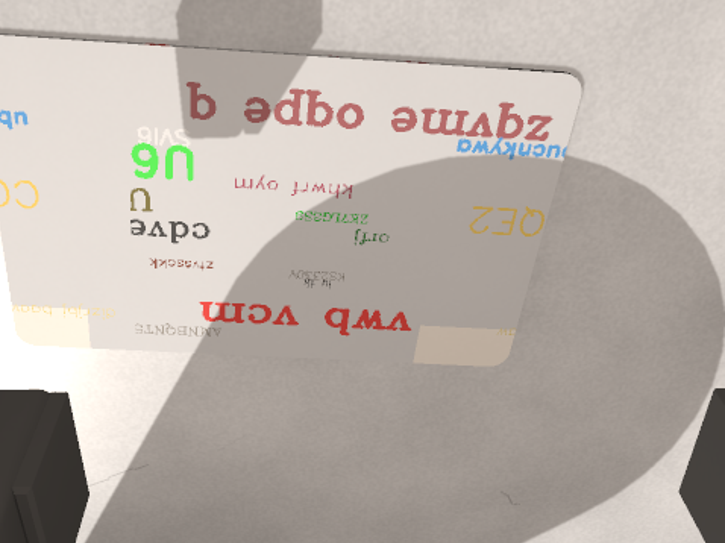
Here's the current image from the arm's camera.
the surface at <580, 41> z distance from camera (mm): 111
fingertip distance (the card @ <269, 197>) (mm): 44
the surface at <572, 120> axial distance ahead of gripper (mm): 39
